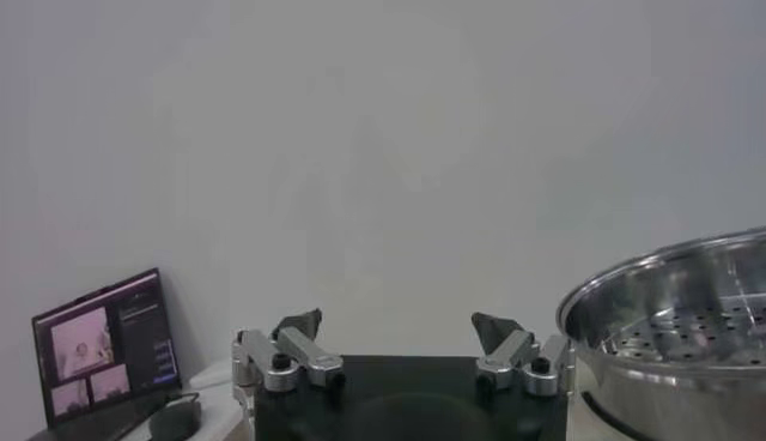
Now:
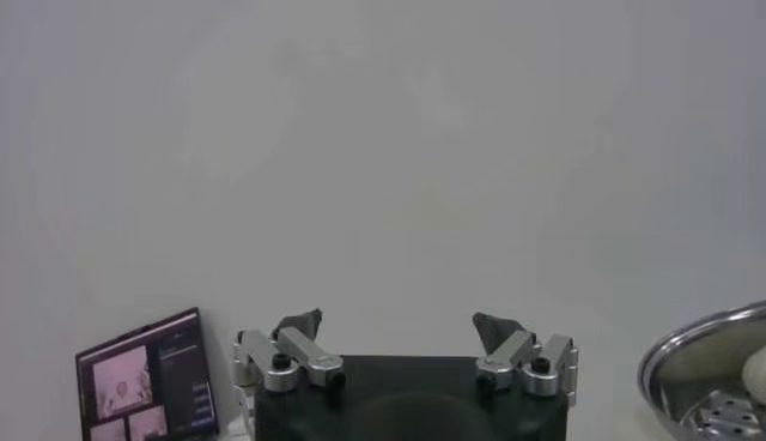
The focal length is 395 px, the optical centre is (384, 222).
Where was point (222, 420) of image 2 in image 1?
[184, 374]
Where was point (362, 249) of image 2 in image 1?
[319, 209]
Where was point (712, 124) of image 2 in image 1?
[646, 87]
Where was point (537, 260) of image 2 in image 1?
[485, 217]
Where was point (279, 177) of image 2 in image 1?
[236, 138]
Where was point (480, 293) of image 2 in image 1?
[432, 249]
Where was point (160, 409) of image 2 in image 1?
[122, 368]
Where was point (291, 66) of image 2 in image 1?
[246, 23]
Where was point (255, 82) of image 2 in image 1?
[210, 39]
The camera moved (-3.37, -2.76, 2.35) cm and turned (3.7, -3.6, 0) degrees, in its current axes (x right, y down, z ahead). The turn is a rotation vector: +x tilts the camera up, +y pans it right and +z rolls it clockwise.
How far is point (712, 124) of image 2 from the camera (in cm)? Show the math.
Match in image 1: (646, 87)
Lens distortion: small
Corrected for the turn = (646, 87) rotated by (-3.7, 3.6, 0) degrees = (677, 110)
Shift in x = 677 - 712 = -35 px
Pixels from centre = 677 - 384 = 293 px
Depth = (focal length · move right - pixels from centre · move ahead) / shift = (395 · (-3.37) - 293 · 2.35) / (-35) = (-1331.15 - 688.55) / (-35) = -2019.7 / (-35) = 57.7 cm
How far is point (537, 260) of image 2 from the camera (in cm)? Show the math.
Match in image 1: (485, 217)
Lens distortion: small
Corrected for the turn = (485, 217) rotated by (-3.7, 3.6, 0) degrees = (512, 243)
Shift in x = 512 - 537 = -25 px
Pixels from centre = 512 - 384 = 128 px
Depth = (focal length · move right - pixels from centre · move ahead) / shift = (395 · (-3.37) - 128 · 2.35) / (-25) = (-1331.15 - 300.8) / (-25) = -1631.95 / (-25) = 65.3 cm
